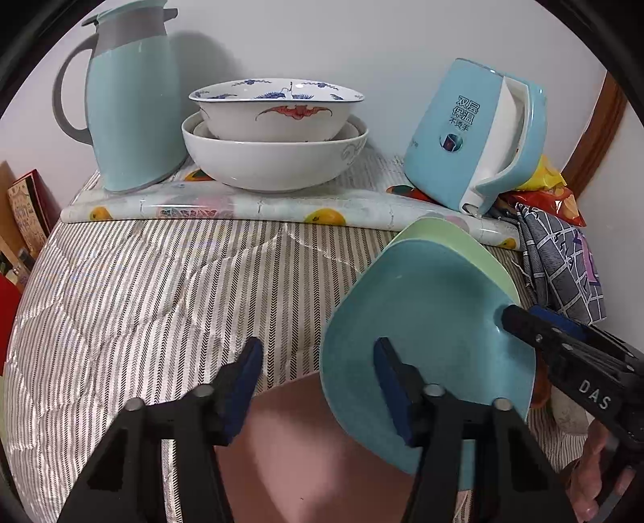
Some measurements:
* **estimated depth of point 185,105:** 25.6 cm.
* **lens-to-point 327,178 distance:** 21.7 cm.
* **farther of point 208,294 and point 369,391:** Point 208,294.
